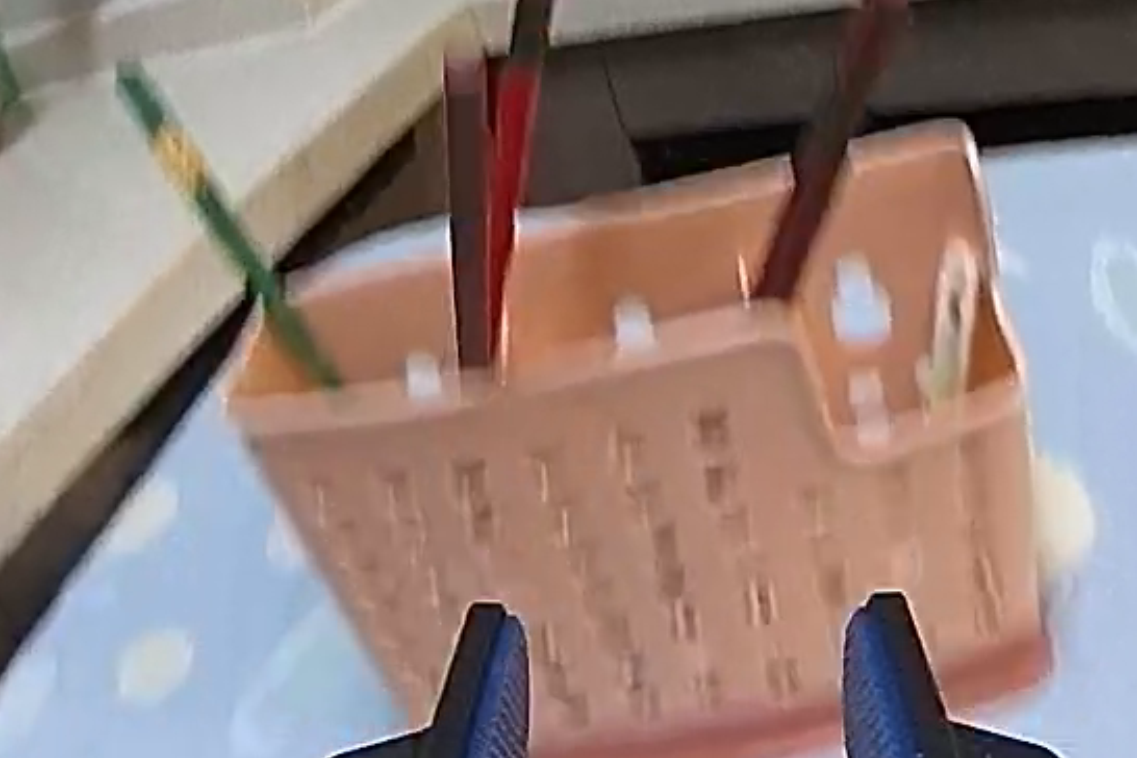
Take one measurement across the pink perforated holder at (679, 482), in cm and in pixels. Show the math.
Real size: about 17.6 cm
Edge pixels: (318, 568), (1022, 397)
Size in pixels = sqrt((1022 - 318)^2 + (568 - 397)^2) = 724 px
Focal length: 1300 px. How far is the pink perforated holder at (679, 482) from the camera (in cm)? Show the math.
Depth = focal length * real size / size in pixels = 1300 * 17.6 / 724 = 31.6 cm
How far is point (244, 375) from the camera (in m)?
0.307
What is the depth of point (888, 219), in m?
0.325
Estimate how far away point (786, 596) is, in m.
0.314
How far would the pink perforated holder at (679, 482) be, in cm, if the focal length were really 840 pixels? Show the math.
Depth = focal length * real size / size in pixels = 840 * 17.6 / 724 = 20.4 cm
